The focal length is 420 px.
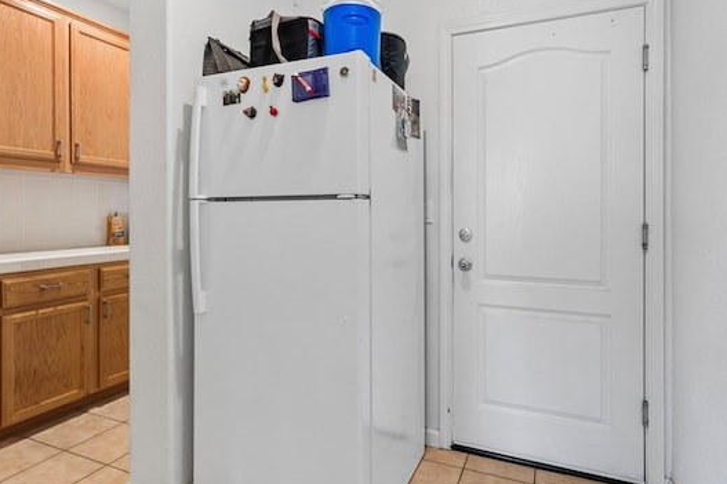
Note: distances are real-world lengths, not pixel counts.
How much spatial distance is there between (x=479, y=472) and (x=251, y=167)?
5.51ft

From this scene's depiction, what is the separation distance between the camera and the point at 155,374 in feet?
5.64

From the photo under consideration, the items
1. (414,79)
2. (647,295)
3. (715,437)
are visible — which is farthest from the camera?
(414,79)

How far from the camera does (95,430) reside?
242cm

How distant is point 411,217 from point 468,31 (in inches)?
37.8

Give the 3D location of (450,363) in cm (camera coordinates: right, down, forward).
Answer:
(44, 61, 211)

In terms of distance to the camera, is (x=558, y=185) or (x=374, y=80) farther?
(x=558, y=185)

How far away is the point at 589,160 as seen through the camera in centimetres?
182

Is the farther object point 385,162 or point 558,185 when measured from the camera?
point 558,185

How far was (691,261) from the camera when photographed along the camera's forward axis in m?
1.49

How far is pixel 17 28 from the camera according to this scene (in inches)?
97.7

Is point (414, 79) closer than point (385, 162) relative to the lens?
No

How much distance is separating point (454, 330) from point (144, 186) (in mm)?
1545

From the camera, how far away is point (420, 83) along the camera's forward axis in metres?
2.14

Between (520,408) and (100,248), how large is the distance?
291cm

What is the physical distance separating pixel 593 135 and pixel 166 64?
1.80m

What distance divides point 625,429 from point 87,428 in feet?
9.13

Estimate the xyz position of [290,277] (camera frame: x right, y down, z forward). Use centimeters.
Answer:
(-26, 13, 151)

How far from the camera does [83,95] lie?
284cm

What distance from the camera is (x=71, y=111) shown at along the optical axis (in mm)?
2781

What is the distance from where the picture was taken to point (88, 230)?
3174mm

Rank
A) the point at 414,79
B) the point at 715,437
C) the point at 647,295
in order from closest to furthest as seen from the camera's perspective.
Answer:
the point at 715,437, the point at 647,295, the point at 414,79

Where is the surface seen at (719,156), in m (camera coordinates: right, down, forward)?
(1.09, -0.26, 1.24)
